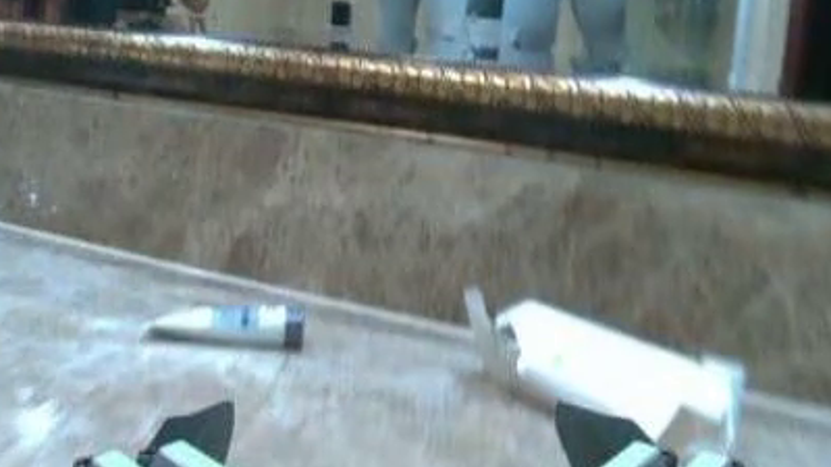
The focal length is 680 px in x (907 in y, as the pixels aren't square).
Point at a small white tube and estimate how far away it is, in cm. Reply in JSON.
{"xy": [227, 326], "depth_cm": 49.6}
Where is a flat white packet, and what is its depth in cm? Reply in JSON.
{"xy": [603, 368], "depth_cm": 43.8}
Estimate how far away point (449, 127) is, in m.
0.61
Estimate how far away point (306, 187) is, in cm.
65.8
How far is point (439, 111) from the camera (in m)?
0.61
